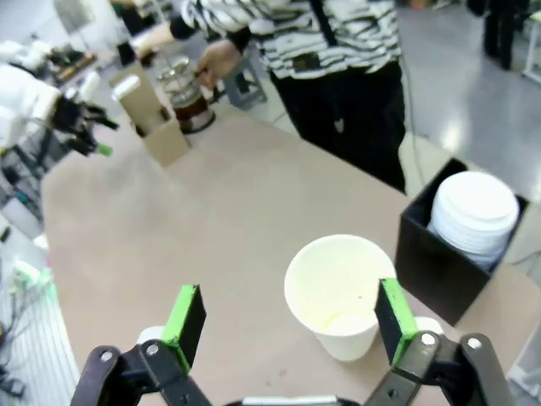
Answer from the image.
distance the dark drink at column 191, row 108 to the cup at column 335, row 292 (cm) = 57.3
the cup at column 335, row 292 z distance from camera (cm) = 32.0
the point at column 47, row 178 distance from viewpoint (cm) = 86.7
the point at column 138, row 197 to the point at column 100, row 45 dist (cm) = 555.1
